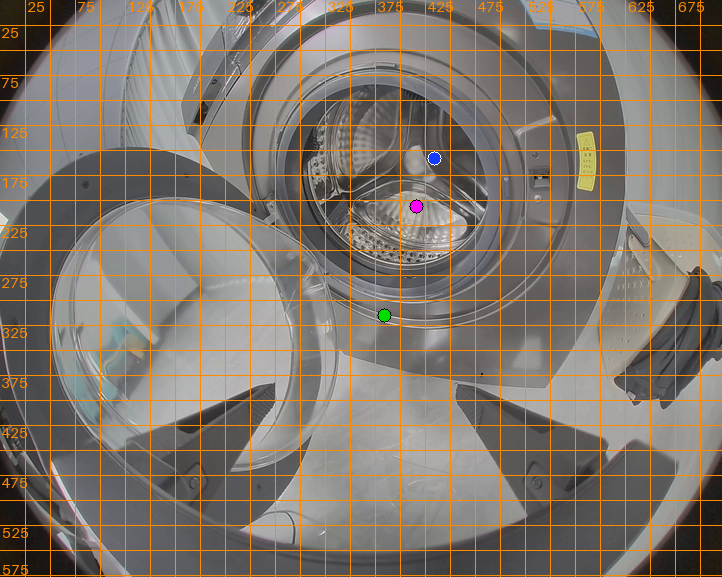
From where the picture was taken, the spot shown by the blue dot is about 372 millimetres away.
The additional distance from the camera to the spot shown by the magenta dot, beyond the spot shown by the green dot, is 147 millimetres.
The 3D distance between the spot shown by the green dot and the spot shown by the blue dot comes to 361 millimetres.
